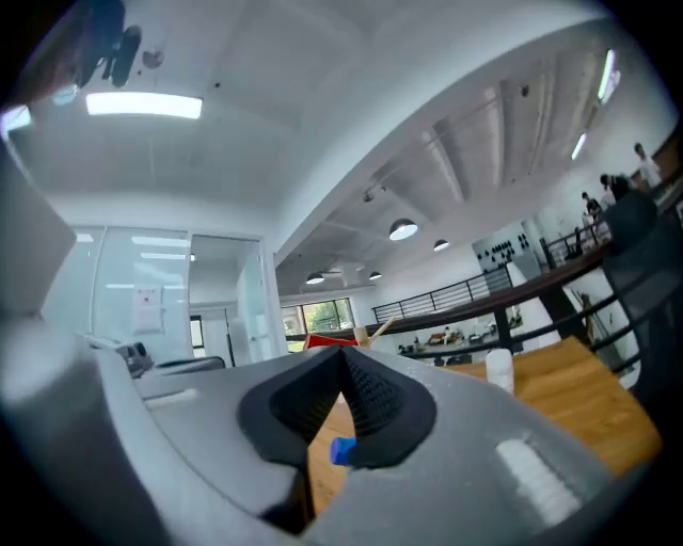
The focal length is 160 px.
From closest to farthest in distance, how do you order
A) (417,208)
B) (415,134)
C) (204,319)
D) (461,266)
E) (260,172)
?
1. (415,134)
2. (260,172)
3. (204,319)
4. (417,208)
5. (461,266)

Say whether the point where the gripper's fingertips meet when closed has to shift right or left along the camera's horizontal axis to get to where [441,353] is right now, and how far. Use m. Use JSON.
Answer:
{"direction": "right", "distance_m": 0.551}

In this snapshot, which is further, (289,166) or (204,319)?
(204,319)

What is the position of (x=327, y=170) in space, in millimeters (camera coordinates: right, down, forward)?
(-139, -915, 1376)

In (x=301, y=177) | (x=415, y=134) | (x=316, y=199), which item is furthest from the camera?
(x=301, y=177)

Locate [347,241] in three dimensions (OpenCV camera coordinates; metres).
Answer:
(0.184, -0.862, 5.320)

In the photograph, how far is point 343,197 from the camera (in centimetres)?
143.8

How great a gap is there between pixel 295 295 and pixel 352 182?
436.7 centimetres

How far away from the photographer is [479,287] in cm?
469.2

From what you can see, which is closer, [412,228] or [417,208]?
[412,228]

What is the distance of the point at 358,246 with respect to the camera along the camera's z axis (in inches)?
233.57

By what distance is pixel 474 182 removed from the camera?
12.489ft

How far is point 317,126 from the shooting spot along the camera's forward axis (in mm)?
1517

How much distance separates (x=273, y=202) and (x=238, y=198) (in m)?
0.57

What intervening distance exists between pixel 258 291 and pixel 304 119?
2.45m

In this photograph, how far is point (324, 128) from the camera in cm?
142.0

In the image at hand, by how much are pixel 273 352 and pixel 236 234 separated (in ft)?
5.10

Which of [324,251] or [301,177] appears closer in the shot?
[301,177]

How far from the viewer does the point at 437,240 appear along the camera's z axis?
5715 mm

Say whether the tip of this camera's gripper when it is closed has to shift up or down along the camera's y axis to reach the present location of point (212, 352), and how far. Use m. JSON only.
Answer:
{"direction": "down", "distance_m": 2.177}

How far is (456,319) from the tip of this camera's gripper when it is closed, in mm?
859

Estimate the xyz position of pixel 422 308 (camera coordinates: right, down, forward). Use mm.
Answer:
(3346, 1734, 6198)

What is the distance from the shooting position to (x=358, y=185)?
1323 millimetres

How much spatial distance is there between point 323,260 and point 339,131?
4960 mm

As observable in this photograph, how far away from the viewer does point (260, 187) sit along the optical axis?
7.710 ft

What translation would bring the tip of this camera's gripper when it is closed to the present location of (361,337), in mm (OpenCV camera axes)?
(38, 61, 141)

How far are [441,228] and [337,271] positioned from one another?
14.082ft
